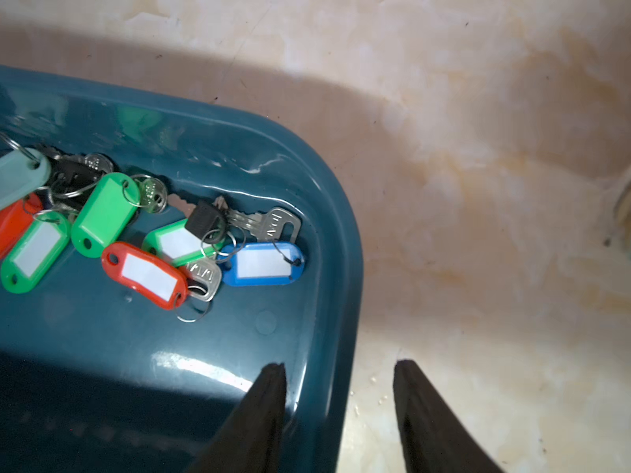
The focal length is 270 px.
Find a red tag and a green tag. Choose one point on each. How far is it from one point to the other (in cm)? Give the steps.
Red tag: at (133, 267), depth ≈ 14.4 cm
Green tag: at (107, 212), depth ≈ 14.3 cm
Gap in the image plane ≈ 3.1 cm
Depth gap = 14.4 − 14.3 = 0.1 cm
Total distance = √(gap in the image plane² + depth gap²) = √(3.1² + 0.1²) = 3.1 cm
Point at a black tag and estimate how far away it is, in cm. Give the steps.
Position in the image: (206, 219)
Edges: (191, 213), (225, 235)
Apparent size = √((225 − 191)² + (235 − 213)²) = 40 px
Physical size ≈ 2.1 cm
Depth = focal length × physical size / apparent size = 270 × 2.1 / 40 = 14.2 cm
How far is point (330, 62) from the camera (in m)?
0.154
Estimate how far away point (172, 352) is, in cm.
15.0
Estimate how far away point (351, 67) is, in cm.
15.4
